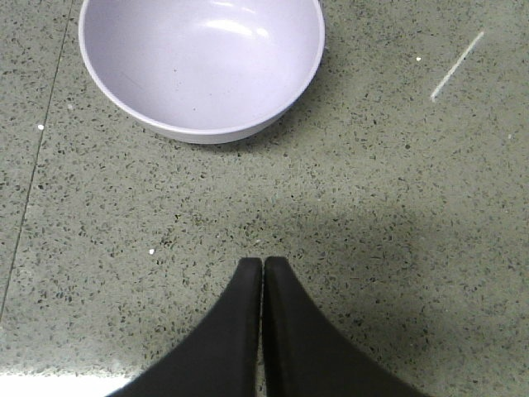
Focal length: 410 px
how much further forward from the fingertips to the bowl
A rough figure will do.
18 centimetres

Where do I need to move, side to side and up and down, to be pointing at the bowl? A rough figure will do.
Left 3 centimetres, up 4 centimetres

